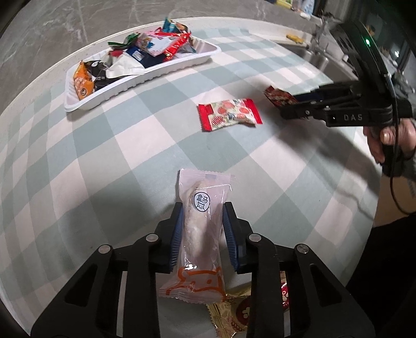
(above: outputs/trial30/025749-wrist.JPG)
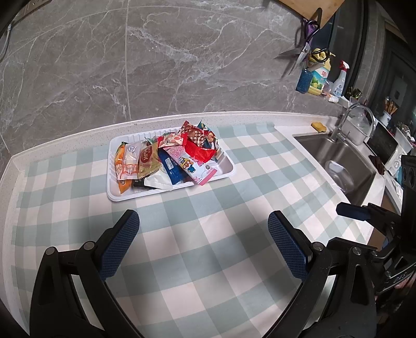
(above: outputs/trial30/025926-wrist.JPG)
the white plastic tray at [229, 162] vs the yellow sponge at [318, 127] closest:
The white plastic tray.
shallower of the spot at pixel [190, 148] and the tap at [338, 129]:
The spot at pixel [190, 148].
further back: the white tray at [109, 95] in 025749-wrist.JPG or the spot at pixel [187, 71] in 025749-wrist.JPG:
The spot at pixel [187, 71] in 025749-wrist.JPG.
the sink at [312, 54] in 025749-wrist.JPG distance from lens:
70.0 cm.
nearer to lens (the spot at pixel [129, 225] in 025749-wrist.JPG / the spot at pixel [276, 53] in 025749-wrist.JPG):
The spot at pixel [129, 225] in 025749-wrist.JPG.
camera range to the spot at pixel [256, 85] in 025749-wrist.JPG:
24.2 cm.
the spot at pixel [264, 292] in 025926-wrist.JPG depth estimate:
22.3 cm.
